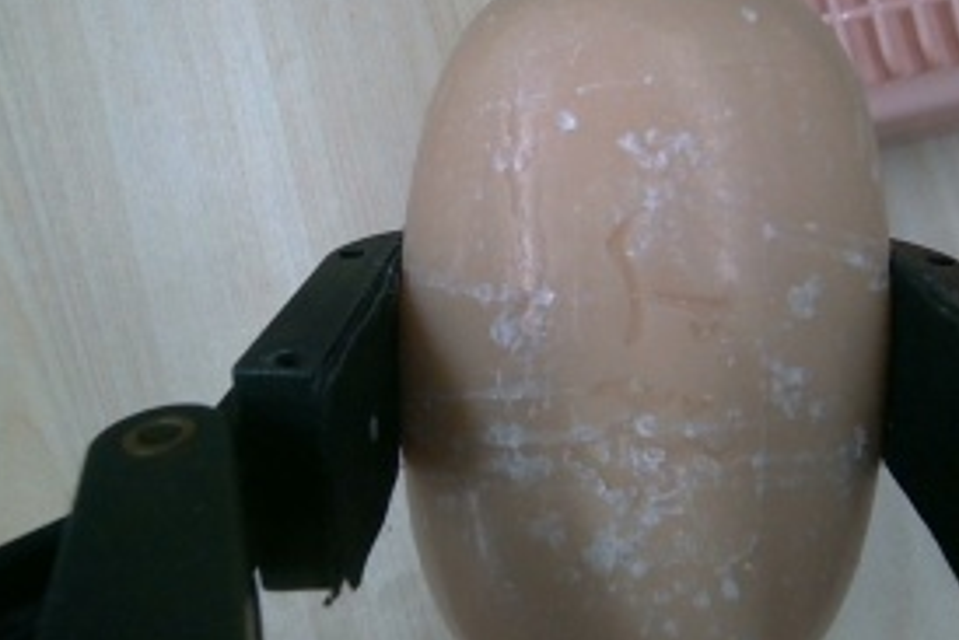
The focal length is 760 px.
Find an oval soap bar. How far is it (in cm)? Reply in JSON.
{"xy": [645, 309], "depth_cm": 7.1}
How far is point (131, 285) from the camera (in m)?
0.179
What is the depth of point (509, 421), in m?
0.074
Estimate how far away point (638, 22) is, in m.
0.075
